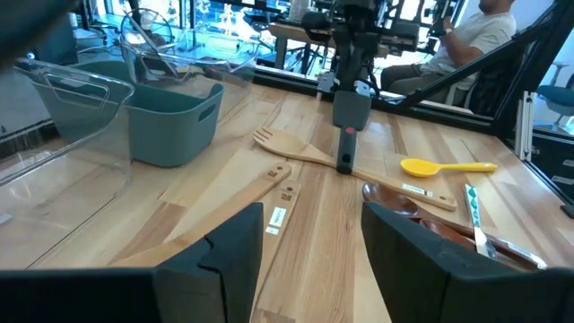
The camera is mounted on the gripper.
1. If the image were flipped top to bottom before planning, on which side, right or left, would the pale wooden handle located at (x=445, y=202) appear?
Right
2. Suppose the pale wooden handle located at (x=445, y=202) stays put and the pale wooden spoon located at (x=280, y=142) is blown away from it. Would the pale wooden spoon located at (x=280, y=142) drift to the right in the photo?
No
